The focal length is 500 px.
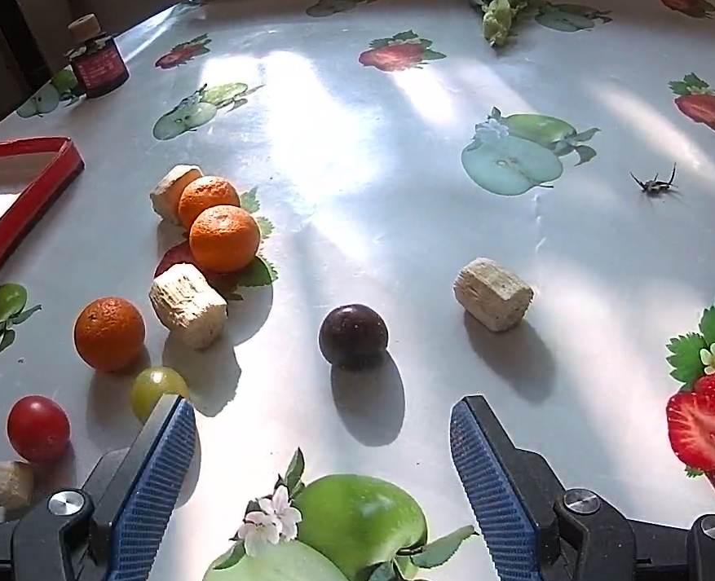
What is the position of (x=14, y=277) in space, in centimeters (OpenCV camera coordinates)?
(-23.8, -0.7, 29.1)

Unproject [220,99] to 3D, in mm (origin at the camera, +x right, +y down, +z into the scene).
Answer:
(-116, -164, 398)

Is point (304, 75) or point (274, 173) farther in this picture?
point (304, 75)

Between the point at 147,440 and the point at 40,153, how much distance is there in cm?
39.7

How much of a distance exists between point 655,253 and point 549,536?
7.70 inches

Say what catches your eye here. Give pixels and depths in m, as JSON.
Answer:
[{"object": "dark purple plum", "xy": [354, 336], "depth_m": 0.195}]

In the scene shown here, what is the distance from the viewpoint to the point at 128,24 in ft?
5.727

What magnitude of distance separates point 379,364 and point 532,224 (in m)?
0.109

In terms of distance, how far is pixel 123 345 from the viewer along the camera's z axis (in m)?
0.211

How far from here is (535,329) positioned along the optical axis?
0.205m

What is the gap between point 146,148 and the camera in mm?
368

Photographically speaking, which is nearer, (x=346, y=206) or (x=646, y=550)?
(x=646, y=550)

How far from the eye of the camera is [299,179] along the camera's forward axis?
299 millimetres

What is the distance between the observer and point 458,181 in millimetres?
274

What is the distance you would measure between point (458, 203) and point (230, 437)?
165mm

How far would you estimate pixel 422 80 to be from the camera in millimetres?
358

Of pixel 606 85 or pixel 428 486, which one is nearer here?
pixel 428 486

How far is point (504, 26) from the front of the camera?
0.379 meters
